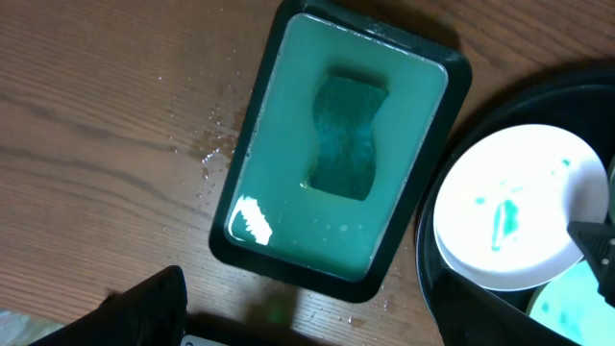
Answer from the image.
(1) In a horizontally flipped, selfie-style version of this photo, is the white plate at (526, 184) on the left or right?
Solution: Left
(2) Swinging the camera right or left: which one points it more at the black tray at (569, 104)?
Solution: Right
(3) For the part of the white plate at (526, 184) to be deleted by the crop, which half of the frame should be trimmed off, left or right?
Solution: Right
